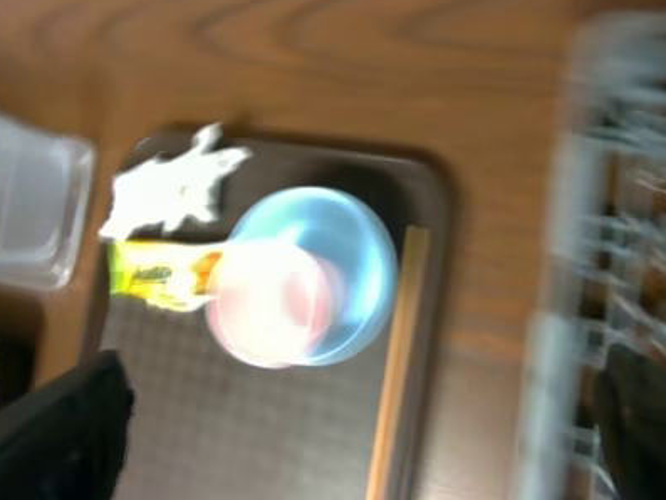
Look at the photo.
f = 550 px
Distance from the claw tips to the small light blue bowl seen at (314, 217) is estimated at 30 centimeters.
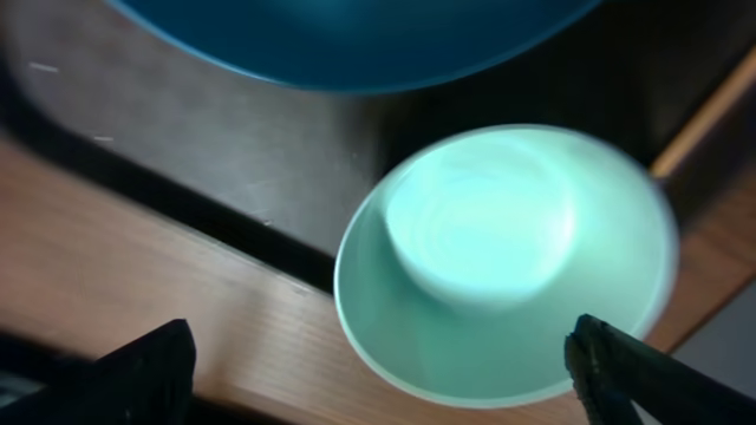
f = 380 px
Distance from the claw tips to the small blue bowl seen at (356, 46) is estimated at 10 centimeters.
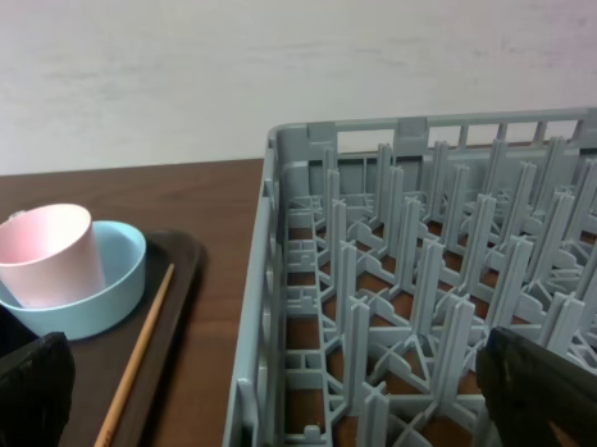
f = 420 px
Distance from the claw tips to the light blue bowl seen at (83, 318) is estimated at 26 centimeters.
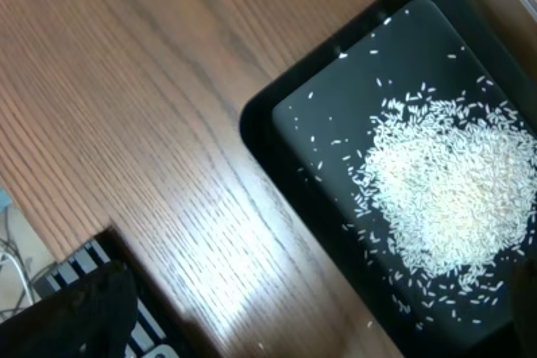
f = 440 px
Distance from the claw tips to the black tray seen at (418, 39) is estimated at 28 centimeters.
